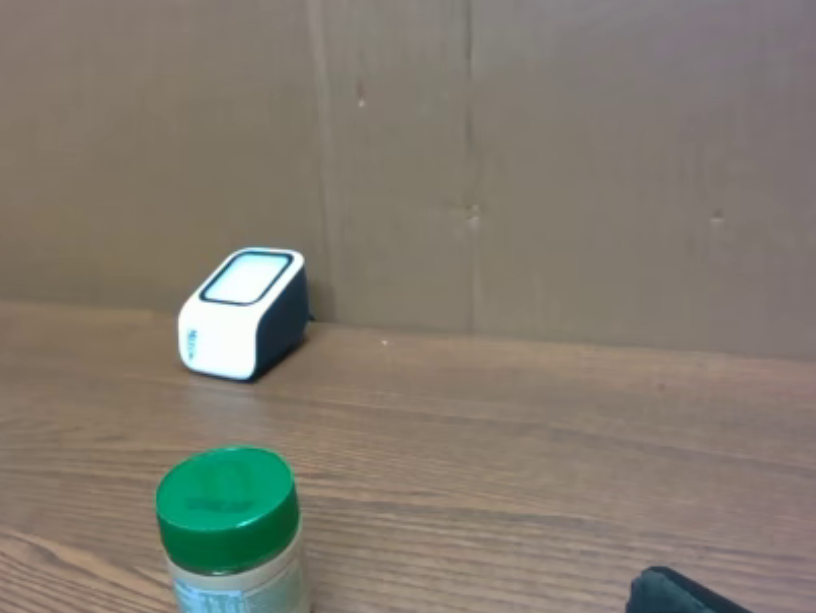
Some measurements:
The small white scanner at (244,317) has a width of 0.125m.
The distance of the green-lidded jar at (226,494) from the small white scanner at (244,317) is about 0.296m.
